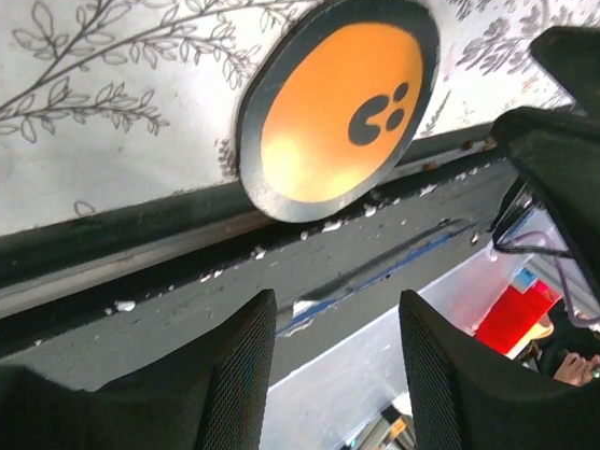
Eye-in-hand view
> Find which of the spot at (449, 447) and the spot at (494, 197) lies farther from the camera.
spot at (494, 197)
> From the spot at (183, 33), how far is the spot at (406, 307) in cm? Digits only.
8
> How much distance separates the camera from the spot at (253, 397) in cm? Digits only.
10
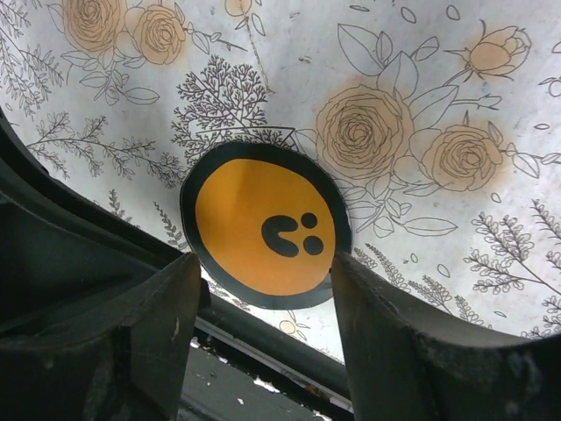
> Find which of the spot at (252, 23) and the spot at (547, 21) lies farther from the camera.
spot at (252, 23)
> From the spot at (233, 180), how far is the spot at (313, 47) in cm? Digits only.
7
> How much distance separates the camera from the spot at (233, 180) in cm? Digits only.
18
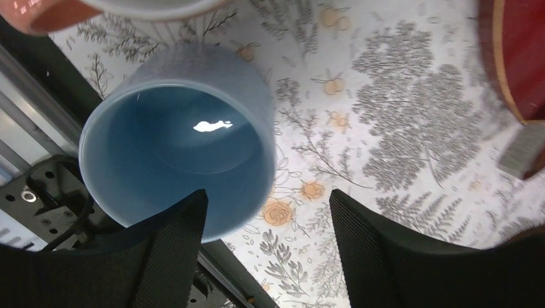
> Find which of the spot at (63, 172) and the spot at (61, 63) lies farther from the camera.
spot at (63, 172)
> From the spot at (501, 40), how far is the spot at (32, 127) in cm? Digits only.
32
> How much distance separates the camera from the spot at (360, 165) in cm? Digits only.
24
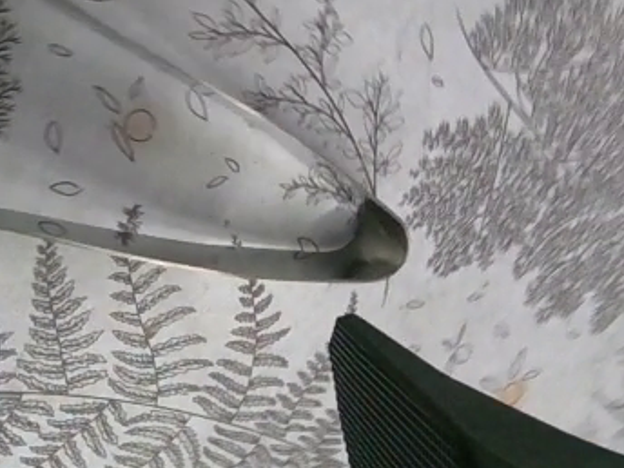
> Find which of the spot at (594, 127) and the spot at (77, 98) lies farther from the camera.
spot at (594, 127)
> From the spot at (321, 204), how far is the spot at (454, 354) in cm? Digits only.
8
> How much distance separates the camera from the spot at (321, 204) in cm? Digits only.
20
